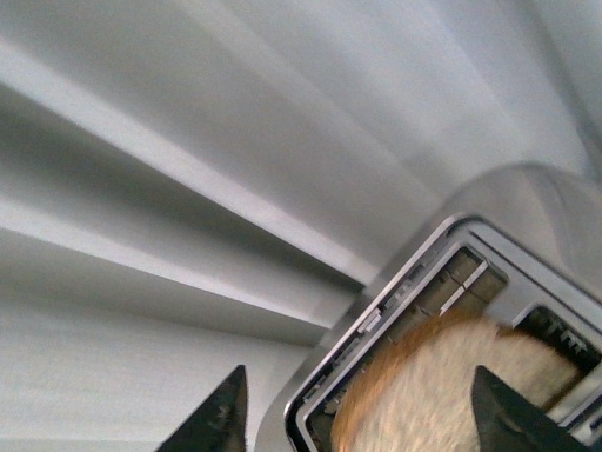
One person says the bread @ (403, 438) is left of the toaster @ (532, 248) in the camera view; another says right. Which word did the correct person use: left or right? Left
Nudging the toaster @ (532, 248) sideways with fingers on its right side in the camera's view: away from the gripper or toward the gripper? Toward the gripper
